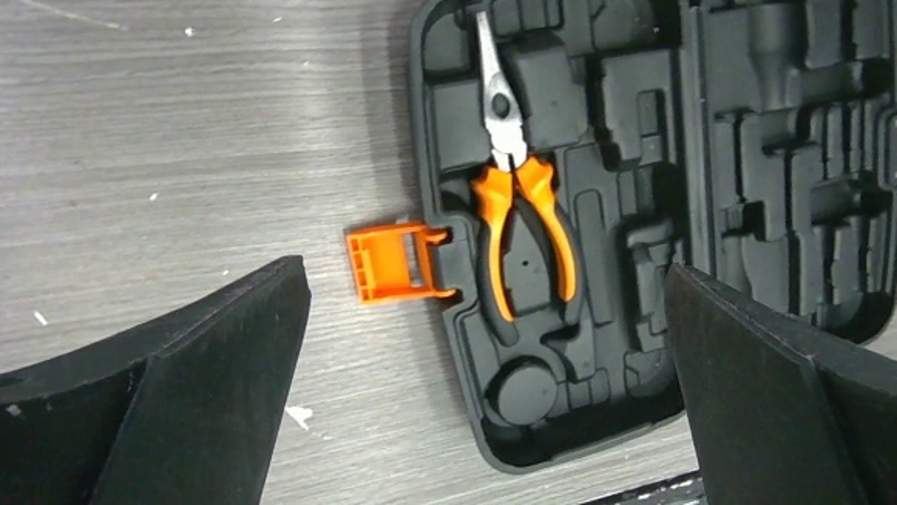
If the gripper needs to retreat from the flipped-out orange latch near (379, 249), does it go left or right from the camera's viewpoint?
right
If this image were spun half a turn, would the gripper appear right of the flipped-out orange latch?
no
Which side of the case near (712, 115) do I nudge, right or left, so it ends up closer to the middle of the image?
right
